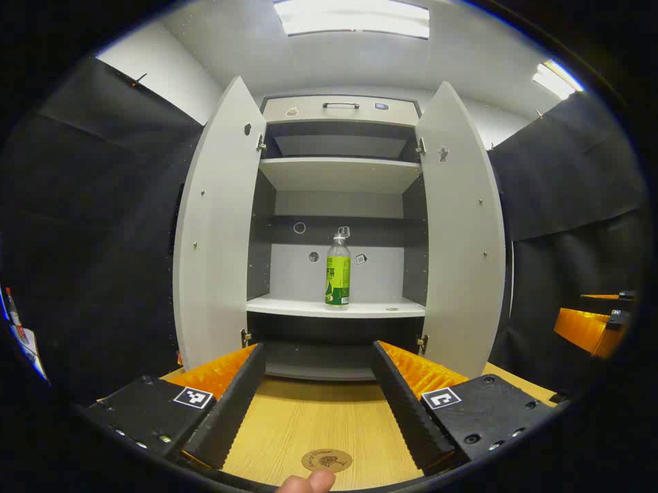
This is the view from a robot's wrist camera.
Question: For the log: distance between the green-labelled bottle near (337, 272) and the surface at (214, 133)? Answer in inches. Digits only.
Answer: 16.6

Question: Which of these two is further from the camera: the surface at (502, 216), the green-labelled bottle near (337, 272)?
Answer: green-labelled bottle near (337, 272)

Question: Work out how far the surface at (452, 224) is from the surface at (365, 89). Answer in inches. Digits only.
Answer: 88.4

Question: Is the surface at (214, 133) less than 30 inches out from the lens?
Answer: yep

